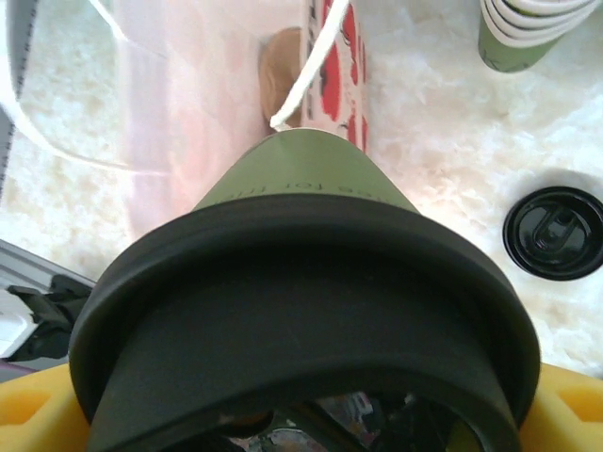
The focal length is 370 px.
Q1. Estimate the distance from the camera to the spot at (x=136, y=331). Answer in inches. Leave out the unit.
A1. 2.5

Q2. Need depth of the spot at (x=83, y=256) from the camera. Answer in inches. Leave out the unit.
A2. 22.7

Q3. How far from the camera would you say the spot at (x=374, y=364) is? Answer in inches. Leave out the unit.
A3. 1.9

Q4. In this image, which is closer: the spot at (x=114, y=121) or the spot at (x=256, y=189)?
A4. spot at (x=256, y=189)

